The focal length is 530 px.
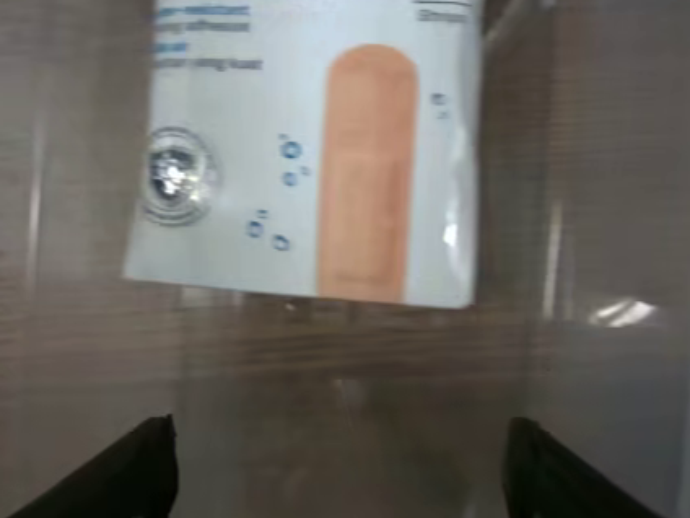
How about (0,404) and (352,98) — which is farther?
(0,404)

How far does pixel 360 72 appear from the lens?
10.9cm

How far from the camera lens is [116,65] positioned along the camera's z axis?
162mm

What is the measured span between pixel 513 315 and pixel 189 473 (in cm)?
11.1

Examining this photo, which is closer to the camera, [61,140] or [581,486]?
[581,486]

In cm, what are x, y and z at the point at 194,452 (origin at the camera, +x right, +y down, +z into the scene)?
(-4.7, 6.0, 16.4)

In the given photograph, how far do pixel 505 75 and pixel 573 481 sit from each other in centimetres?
12.1

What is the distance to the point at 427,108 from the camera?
10.8 centimetres

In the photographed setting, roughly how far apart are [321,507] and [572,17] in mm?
165

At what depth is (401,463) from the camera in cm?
16.1

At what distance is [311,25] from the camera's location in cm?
10.9

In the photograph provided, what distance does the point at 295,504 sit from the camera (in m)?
0.16

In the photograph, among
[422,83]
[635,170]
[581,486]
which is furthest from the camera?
[635,170]

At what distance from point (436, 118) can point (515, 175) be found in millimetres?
58

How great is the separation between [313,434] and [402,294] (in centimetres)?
7.1

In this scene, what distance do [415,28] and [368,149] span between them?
0.03 metres

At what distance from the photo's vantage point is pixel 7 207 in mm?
166

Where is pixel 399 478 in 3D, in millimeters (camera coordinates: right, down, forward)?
(17, 67, 161)

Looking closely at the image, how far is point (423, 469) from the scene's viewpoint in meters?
0.16

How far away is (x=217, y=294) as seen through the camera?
16.2 centimetres

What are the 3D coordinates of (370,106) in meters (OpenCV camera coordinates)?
(0.005, -0.031, 0.109)

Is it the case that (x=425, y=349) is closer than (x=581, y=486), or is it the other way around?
(x=581, y=486)

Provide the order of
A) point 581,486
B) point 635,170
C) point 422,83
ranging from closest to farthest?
point 581,486
point 422,83
point 635,170
